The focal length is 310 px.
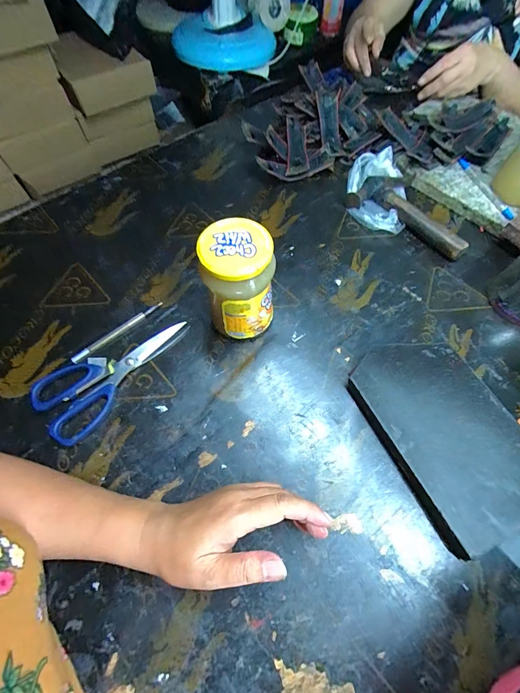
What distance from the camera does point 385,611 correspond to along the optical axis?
27.9 cm

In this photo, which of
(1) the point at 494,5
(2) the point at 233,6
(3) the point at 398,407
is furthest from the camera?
(2) the point at 233,6

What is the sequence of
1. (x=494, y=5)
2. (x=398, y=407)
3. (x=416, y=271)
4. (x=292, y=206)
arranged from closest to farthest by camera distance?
(x=398, y=407)
(x=416, y=271)
(x=292, y=206)
(x=494, y=5)

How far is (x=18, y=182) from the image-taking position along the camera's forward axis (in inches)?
31.59

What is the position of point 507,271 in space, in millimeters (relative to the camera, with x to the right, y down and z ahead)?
(317, -96, 398)

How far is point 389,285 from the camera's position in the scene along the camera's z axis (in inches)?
17.03

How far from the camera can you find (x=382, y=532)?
0.30 m

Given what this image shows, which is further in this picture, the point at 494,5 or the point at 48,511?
the point at 494,5

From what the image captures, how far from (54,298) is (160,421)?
0.782 ft

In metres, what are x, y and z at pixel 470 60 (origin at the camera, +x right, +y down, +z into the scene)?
(0.365, -0.495, 0.537)

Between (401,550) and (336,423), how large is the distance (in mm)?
131

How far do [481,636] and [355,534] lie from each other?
0.412ft

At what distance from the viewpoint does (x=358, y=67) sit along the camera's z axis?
607mm

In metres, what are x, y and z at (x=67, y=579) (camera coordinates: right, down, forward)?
(-0.179, 0.217, 0.289)

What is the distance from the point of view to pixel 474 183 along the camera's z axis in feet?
1.60

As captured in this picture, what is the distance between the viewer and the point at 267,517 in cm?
24.5

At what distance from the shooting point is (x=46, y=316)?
0.41 m

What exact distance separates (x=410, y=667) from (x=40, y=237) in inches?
26.47

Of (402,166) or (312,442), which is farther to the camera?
(402,166)

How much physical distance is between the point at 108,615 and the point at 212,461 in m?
0.15

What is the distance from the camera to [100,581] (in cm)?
28.9

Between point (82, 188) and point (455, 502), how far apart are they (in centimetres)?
67.3

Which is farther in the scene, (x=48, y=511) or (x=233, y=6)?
(x=233, y=6)
